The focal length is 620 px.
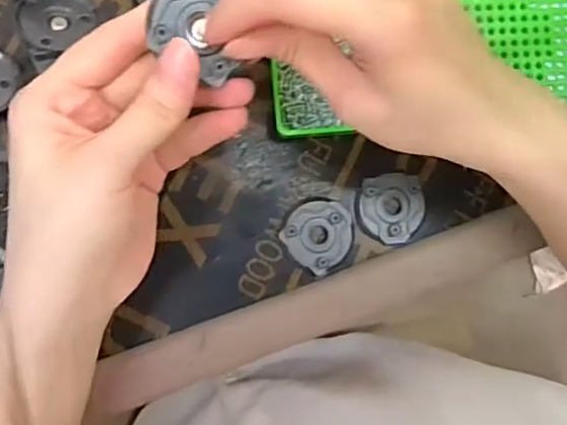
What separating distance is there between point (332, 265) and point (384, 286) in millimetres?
33

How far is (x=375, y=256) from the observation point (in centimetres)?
36.4

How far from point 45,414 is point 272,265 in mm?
141

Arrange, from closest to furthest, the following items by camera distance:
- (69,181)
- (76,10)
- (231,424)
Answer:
1. (69,181)
2. (76,10)
3. (231,424)

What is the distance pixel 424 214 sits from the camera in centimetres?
36.4

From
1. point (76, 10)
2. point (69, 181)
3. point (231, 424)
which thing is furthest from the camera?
point (231, 424)

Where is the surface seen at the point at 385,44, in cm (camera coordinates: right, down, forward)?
(3.6, -5.9, 21.5)

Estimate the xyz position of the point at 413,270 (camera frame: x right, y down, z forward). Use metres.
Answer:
(0.077, 0.034, 0.366)

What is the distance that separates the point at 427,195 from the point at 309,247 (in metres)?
0.077

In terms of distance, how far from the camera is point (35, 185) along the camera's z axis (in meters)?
0.235

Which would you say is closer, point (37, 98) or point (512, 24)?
point (37, 98)

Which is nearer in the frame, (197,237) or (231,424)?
(197,237)

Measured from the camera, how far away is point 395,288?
0.364 metres

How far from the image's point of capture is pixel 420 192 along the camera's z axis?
363 mm

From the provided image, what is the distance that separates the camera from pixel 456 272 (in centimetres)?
36.8

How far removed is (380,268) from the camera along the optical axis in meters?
0.362

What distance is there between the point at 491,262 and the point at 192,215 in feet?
0.584

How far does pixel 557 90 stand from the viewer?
1.196 ft

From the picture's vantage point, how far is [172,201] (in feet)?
1.160

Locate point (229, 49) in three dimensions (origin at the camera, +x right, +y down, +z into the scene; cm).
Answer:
(-2.0, -6.1, 23.3)

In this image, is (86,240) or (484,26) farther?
(484,26)

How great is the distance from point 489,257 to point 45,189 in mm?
252

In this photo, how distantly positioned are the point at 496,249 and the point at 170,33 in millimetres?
232
